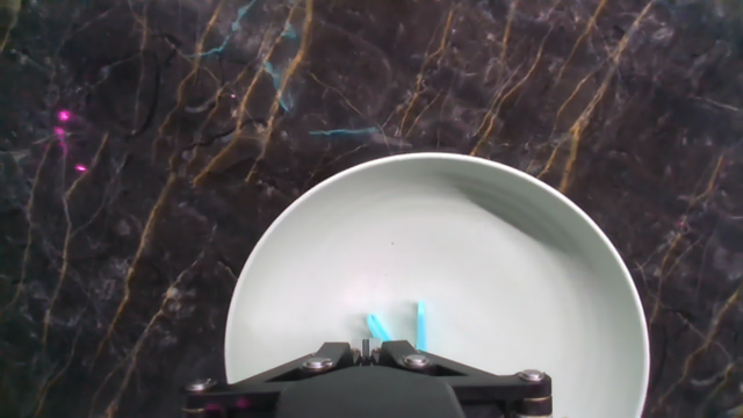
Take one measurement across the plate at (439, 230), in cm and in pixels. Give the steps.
Physical size ~ 17.6 cm
Edges: (249, 258), (639, 299)
Size in pixels = sqrt((639 - 249)**2 + (299 - 258)**2) = 392 px
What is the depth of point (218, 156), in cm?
27.0
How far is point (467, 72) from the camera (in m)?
0.256
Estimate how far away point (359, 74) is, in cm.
26.0
